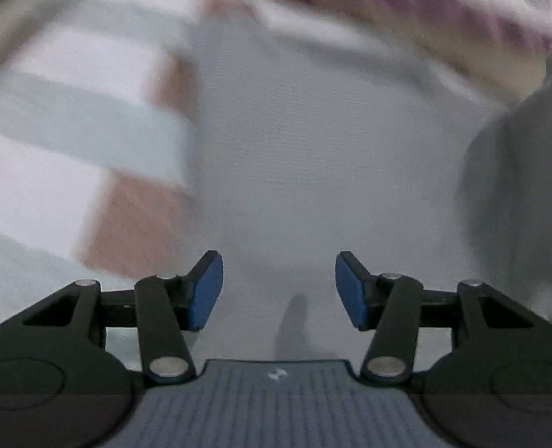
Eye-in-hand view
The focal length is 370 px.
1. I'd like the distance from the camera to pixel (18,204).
Roughly 197 millimeters.
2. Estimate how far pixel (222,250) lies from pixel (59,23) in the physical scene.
Roughly 273 millimeters.
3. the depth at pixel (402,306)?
Roughly 88 millimeters.
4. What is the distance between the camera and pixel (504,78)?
Roughly 470 millimeters.
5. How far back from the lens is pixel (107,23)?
Roughly 294 millimeters.
